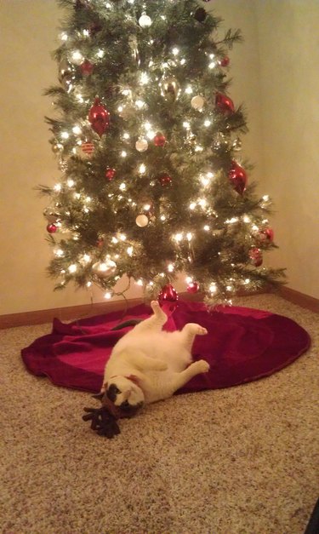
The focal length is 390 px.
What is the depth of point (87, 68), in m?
1.339
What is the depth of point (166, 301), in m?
1.454
